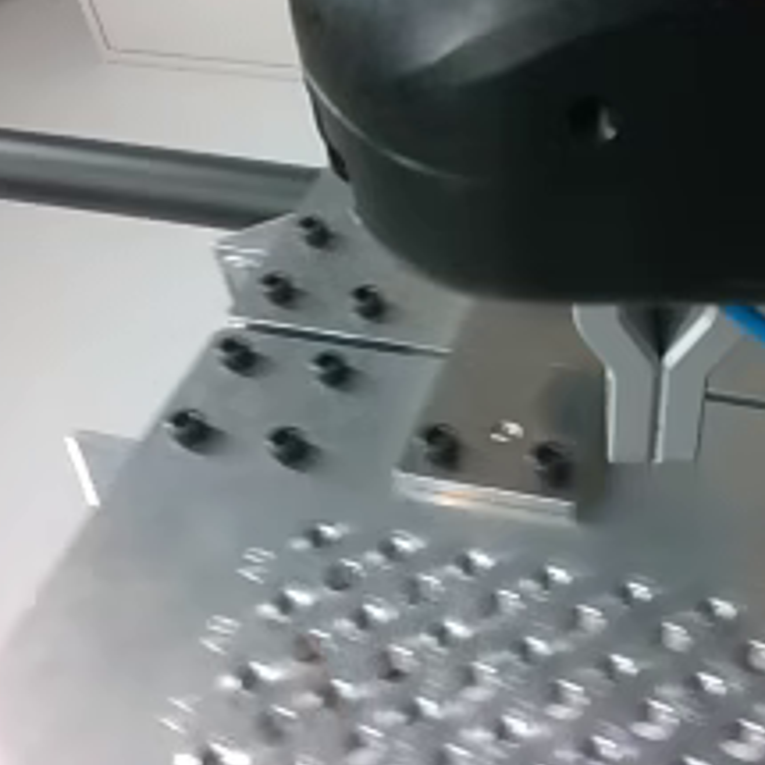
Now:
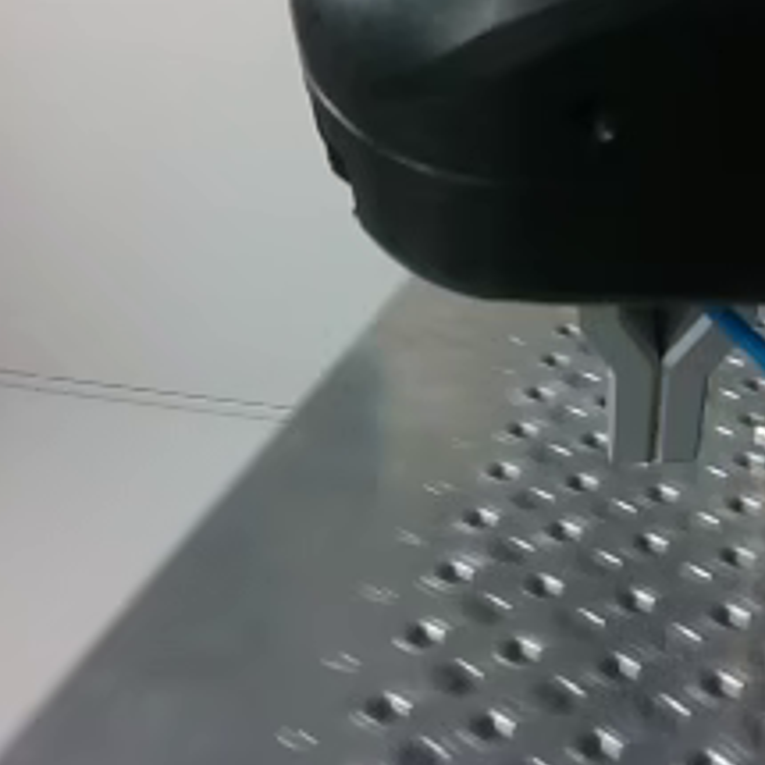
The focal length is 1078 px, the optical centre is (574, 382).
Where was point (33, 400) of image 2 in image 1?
[162, 77]
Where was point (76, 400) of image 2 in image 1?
[199, 76]
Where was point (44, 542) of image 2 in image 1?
hidden
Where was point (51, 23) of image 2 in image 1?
out of view
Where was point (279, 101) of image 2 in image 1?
out of view
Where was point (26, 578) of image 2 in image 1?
hidden
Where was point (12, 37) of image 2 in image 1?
out of view
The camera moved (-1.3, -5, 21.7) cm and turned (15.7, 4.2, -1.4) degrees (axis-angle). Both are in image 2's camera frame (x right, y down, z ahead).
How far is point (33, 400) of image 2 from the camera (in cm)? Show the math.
Match in image 1: (162, 77)
Lens distortion: small
Corrected for the turn = (162, 77) rotated by (-15.7, -4.2, 1.4) degrees = (91, 365)
Disparity in x = 91 - 33 = 58 px
Pixels from centre = 91 - 574 = -483 px
Depth = (focal length · move right - pixels from centre · move ahead) / disparity = (1078 · (-1.3) - (-483) · 21.7) / 58 = (-1401.4 - (-10481.1)) / 58 = 9079.7 / 58 = 156.5 cm
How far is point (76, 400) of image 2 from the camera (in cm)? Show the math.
Match in image 1: (199, 76)
Lens distortion: small
Corrected for the turn = (199, 76) rotated by (-15.7, -4.2, 1.4) degrees = (129, 365)
Disparity in x = 129 - 76 = 53 px
Pixels from centre = 129 - 574 = -445 px
Depth = (focal length · move right - pixels from centre · move ahead) / disparity = (1078 · (-1.3) - (-445) · 21.7) / 53 = (-1401.4 - (-9656.5)) / 53 = 8255.1 / 53 = 155.8 cm
